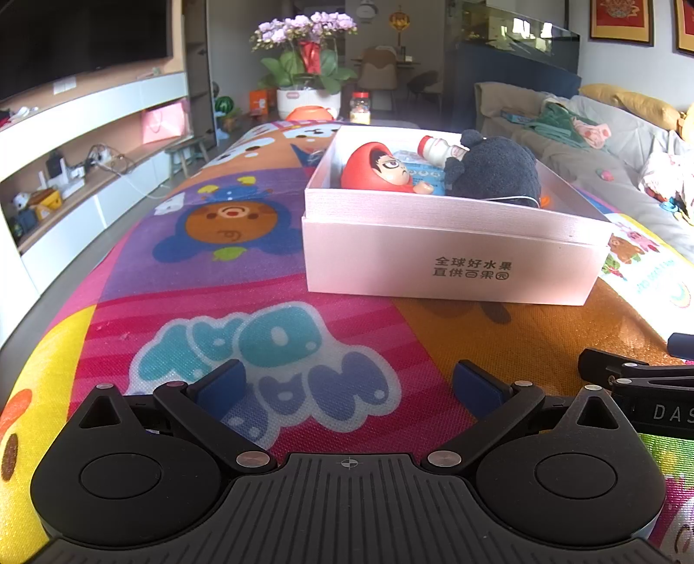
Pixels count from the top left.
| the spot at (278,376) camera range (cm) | 15.3 |
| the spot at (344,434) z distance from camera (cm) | 12.9 |
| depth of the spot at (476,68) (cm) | 165.3 |
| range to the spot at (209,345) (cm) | 16.3 |
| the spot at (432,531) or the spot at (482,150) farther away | spot at (482,150) |
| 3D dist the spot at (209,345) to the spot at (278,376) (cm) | 4.4 |
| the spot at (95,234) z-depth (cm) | 130.0 |
